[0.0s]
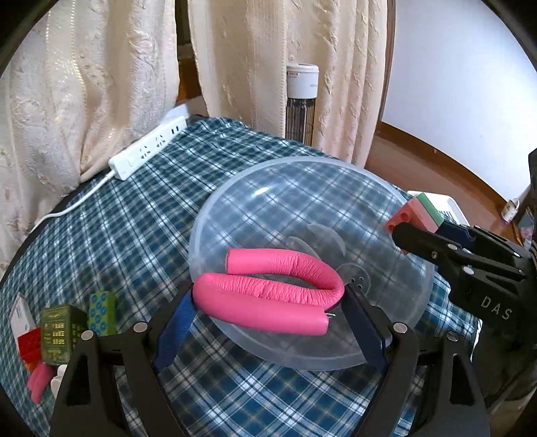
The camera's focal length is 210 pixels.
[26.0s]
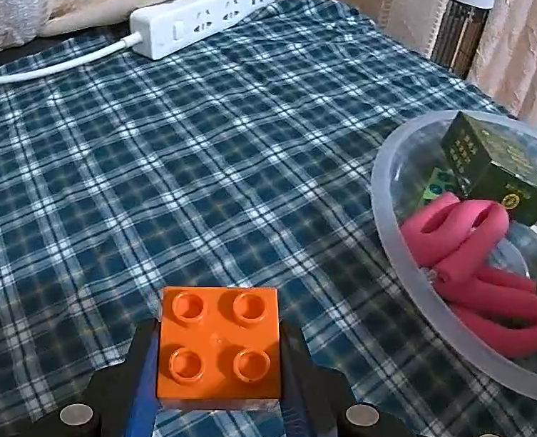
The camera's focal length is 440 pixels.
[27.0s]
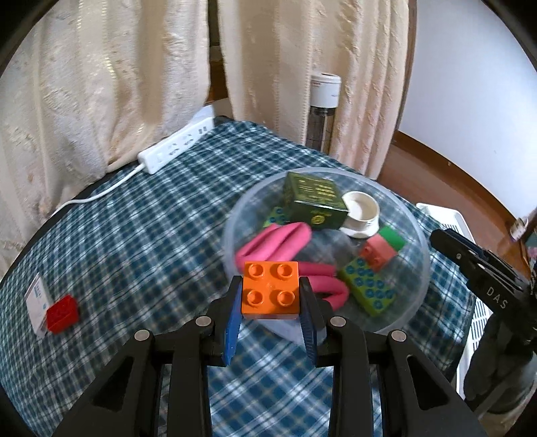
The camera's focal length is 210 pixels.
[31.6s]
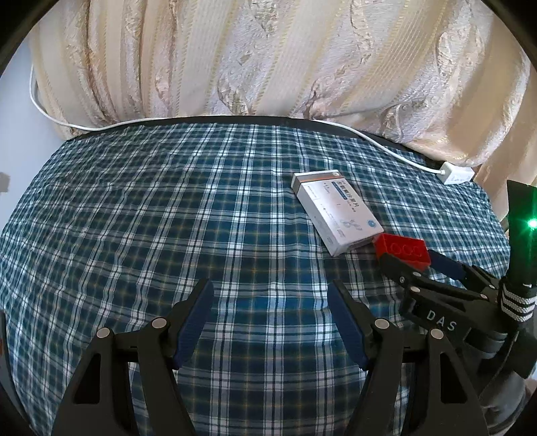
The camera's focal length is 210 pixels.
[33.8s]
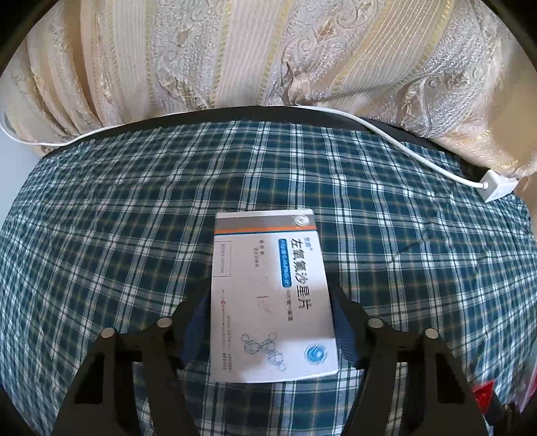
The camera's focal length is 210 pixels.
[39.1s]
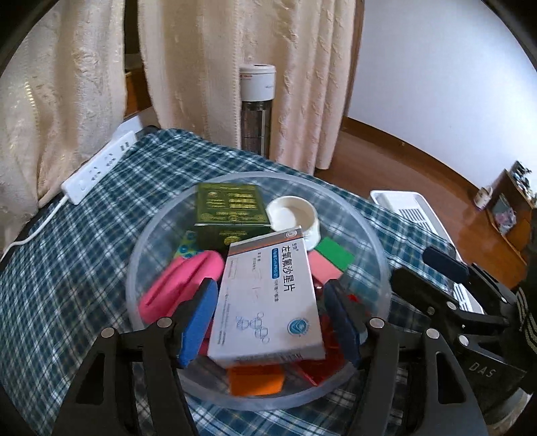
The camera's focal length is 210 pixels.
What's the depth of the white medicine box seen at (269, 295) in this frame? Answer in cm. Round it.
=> 12 cm
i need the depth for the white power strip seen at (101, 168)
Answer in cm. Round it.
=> 27 cm
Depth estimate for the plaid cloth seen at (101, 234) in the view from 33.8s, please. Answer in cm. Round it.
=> 14 cm
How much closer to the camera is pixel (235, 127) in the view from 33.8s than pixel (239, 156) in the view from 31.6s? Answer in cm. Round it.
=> 5 cm
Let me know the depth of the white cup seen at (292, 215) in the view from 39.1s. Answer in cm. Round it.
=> 22 cm
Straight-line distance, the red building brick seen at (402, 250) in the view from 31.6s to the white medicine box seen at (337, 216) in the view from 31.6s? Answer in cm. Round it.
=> 8 cm
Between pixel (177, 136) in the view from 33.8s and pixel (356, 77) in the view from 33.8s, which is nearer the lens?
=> Pixel (356, 77) in the view from 33.8s
